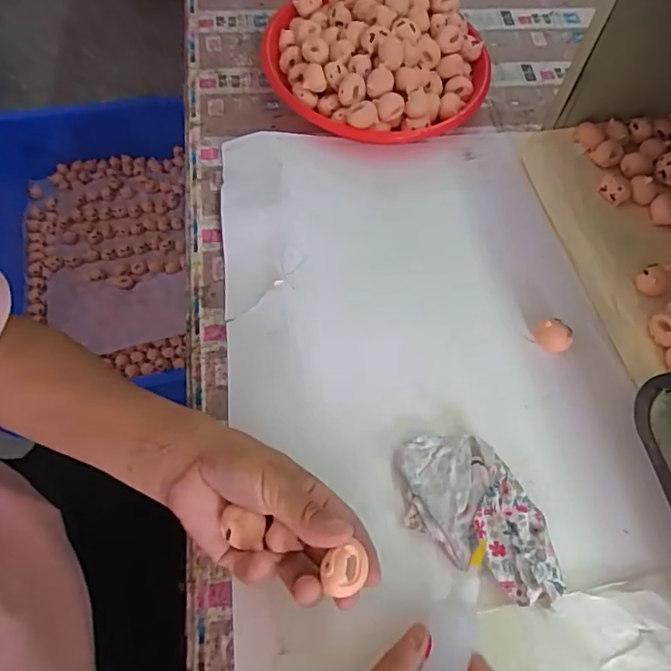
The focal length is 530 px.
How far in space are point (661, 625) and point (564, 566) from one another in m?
0.07

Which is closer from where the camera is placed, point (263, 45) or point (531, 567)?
point (531, 567)

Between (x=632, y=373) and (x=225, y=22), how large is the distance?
578 millimetres

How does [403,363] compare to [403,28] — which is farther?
[403,28]

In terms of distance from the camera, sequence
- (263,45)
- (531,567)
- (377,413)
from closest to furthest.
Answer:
1. (531,567)
2. (377,413)
3. (263,45)

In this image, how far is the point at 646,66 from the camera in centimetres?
45.7

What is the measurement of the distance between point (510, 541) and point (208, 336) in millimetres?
281

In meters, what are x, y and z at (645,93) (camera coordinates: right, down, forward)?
(0.303, -0.237, 0.490)

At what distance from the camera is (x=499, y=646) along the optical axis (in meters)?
0.35

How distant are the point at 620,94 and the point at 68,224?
104.8 cm

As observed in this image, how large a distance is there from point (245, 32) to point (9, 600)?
0.58m

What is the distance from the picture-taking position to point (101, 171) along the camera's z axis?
1.19 m

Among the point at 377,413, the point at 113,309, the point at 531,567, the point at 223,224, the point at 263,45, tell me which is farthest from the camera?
the point at 113,309

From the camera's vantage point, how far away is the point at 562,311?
0.46 meters

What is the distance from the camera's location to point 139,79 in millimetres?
1725

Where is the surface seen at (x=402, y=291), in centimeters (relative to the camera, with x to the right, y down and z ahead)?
(6.0, -3.9, 46.5)

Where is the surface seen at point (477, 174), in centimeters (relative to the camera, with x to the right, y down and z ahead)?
(14.2, -16.1, 51.6)

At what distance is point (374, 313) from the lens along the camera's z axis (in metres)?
0.45

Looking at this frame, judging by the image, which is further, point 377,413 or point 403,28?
point 403,28

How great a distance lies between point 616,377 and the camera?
434mm

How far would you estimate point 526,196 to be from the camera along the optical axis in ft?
1.64

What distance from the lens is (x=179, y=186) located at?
115.8 centimetres

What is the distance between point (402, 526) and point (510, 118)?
17.48 inches
